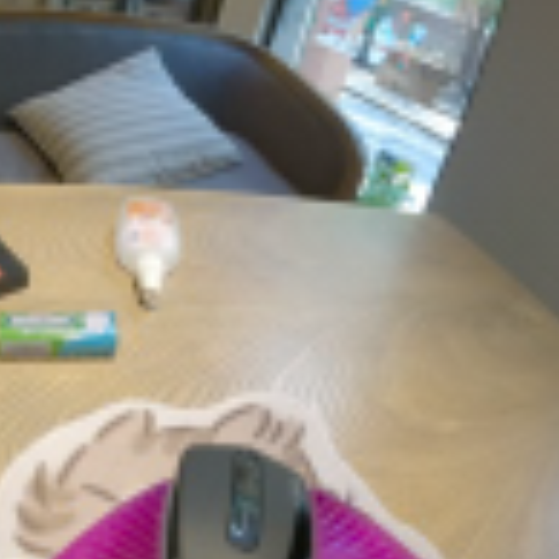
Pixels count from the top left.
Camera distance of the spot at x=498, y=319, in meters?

0.592

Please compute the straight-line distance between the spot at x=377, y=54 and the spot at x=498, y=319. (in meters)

1.351

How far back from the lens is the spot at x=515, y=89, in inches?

39.4

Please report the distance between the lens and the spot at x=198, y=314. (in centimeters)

41.4

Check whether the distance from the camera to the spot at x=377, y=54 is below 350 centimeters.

Yes

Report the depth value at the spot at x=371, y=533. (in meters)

0.121

